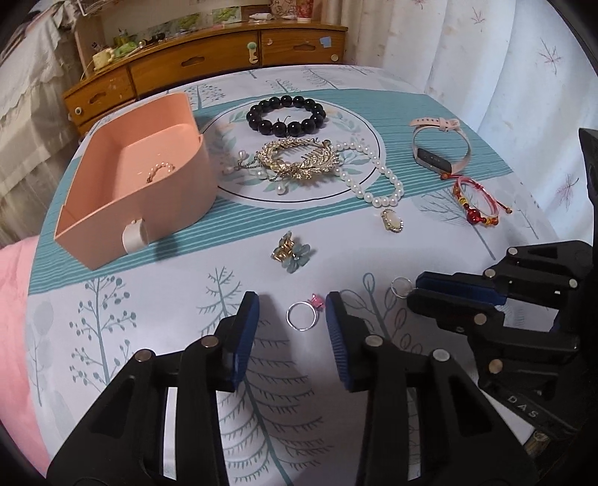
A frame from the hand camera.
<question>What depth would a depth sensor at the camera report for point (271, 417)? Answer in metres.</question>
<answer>0.094 metres.</answer>
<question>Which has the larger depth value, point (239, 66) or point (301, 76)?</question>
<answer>Point (239, 66).</answer>
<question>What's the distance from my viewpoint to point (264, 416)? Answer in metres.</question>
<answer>0.095 metres.</answer>
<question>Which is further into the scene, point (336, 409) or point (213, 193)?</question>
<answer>Point (213, 193).</answer>
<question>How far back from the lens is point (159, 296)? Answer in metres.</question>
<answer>0.129 metres.</answer>
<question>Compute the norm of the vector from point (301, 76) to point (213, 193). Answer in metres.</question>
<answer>0.316 metres.</answer>
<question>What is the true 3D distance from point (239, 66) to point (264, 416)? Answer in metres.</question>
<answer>0.947 metres.</answer>
